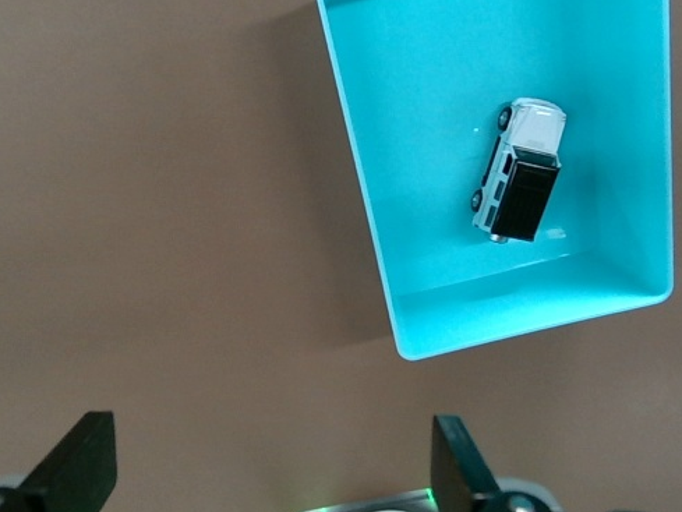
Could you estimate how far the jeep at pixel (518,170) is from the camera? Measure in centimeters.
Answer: 47.1
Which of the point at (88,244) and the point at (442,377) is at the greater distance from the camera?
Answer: point at (442,377)
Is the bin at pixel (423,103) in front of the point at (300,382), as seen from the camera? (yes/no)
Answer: Yes
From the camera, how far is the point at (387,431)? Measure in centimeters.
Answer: 63.1
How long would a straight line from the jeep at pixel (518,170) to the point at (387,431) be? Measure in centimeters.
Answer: 33.4
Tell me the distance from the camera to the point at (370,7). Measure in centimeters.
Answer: 45.9
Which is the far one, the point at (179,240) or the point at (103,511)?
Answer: point at (103,511)
